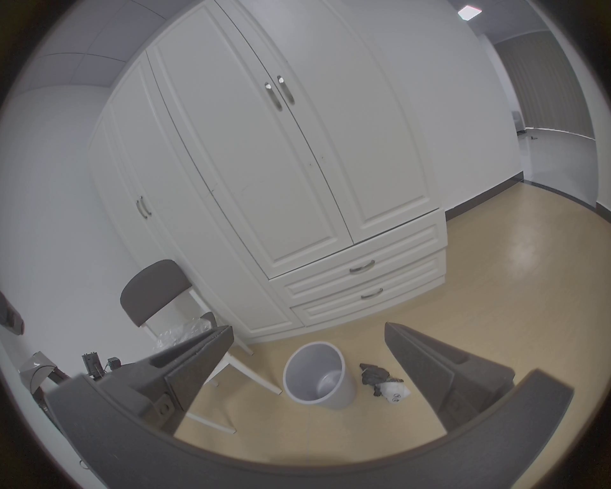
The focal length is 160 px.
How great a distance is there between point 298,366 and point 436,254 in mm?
758

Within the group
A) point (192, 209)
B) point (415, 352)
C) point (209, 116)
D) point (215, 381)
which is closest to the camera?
point (415, 352)

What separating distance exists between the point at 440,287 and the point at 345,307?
52.5 centimetres

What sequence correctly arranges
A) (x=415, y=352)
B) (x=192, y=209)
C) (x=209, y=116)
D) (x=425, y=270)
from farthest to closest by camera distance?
(x=425, y=270) → (x=192, y=209) → (x=209, y=116) → (x=415, y=352)

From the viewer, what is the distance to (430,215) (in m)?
0.54

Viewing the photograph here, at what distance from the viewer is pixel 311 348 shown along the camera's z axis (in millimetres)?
569

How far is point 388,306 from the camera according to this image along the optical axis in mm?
781

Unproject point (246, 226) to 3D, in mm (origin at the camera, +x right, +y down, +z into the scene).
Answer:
(-227, -71, 618)

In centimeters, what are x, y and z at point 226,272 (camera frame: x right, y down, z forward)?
(-37.1, 13.2, 72.2)

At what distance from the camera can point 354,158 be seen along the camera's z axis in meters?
0.49

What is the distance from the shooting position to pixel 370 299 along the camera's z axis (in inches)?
29.60

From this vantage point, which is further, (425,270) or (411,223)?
(425,270)

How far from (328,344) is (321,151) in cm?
66.1

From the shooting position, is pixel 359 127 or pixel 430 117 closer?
pixel 359 127

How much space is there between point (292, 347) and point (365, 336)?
417mm

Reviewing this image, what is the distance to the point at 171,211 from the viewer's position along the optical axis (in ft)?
1.96

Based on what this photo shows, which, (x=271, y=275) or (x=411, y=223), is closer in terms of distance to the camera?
(x=411, y=223)

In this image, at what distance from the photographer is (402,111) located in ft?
1.33

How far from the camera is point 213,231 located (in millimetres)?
633

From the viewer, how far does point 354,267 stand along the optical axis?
65.5cm

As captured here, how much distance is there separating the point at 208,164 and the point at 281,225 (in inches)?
14.16

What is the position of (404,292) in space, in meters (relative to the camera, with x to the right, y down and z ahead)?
(0.495, 0.236, 0.727)

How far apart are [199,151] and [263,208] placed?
33.2 centimetres
